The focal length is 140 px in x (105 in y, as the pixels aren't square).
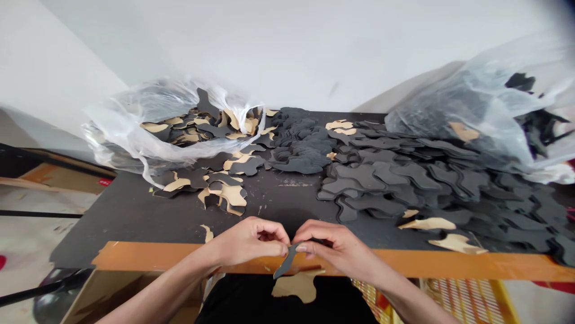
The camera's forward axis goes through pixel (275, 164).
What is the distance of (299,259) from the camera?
223mm

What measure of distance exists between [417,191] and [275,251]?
294mm

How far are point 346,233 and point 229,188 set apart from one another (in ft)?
0.76

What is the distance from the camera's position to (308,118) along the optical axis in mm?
419

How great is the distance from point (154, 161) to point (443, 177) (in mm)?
588

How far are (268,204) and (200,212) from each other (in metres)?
0.14

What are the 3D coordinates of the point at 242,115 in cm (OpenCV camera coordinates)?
(-7.8, -15.3, 33.4)

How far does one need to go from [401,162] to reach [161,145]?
485 mm

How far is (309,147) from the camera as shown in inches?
13.94

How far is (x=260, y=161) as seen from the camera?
1.183 ft

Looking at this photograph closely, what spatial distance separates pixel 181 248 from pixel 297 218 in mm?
228

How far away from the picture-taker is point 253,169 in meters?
0.35

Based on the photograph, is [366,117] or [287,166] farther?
[366,117]

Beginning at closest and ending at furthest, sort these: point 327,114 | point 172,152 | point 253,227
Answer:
point 253,227, point 172,152, point 327,114

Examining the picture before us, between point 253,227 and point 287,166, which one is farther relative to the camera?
point 287,166

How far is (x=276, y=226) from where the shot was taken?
0.22 meters

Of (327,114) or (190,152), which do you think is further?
(327,114)

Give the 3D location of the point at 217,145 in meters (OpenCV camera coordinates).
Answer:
(-0.145, -0.064, 0.354)

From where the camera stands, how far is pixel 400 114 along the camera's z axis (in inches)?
17.45

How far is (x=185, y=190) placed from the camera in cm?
32.0

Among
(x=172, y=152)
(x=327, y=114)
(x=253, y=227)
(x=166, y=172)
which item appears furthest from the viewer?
(x=327, y=114)

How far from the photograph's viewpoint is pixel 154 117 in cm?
26.9

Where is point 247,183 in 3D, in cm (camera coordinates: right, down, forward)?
(-6.8, 5.9, 34.2)
